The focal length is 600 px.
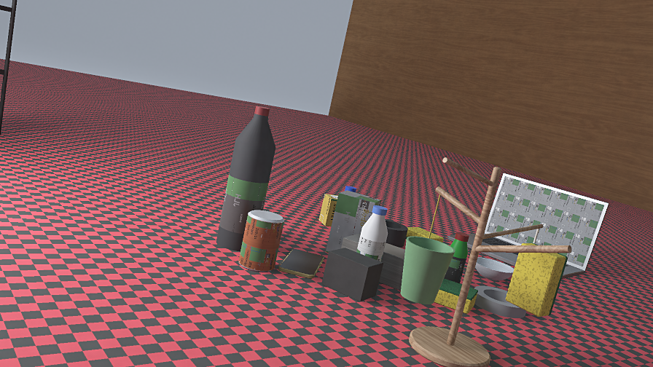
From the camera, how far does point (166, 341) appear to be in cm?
82.8

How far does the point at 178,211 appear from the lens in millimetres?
1494

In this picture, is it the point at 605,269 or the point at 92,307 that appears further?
the point at 605,269

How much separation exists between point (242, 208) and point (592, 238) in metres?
1.103

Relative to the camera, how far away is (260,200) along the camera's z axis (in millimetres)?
1283

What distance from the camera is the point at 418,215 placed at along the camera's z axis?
211.7 centimetres

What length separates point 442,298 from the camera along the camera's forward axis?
1.223m

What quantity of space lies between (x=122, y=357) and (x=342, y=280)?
0.498m

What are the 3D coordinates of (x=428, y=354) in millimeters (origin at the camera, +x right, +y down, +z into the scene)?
(163, 272, 948)

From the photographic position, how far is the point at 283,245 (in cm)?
139.9

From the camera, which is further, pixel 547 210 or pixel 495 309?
pixel 547 210

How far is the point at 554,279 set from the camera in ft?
3.348

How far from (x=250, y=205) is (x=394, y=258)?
0.327 metres

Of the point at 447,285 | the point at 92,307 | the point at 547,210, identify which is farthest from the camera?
the point at 547,210

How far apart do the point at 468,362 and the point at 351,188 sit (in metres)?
0.721

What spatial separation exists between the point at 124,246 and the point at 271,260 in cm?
28.8

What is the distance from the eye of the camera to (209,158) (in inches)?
92.47

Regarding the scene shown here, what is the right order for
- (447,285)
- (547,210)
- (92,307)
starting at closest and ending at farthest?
(92,307), (447,285), (547,210)

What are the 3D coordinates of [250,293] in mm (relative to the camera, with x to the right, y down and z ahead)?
(-136, 197, 1064)

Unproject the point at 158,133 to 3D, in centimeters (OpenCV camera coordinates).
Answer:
(-76.1, -22.6, 269.7)

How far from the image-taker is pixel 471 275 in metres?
0.973

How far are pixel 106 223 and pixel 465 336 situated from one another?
773mm
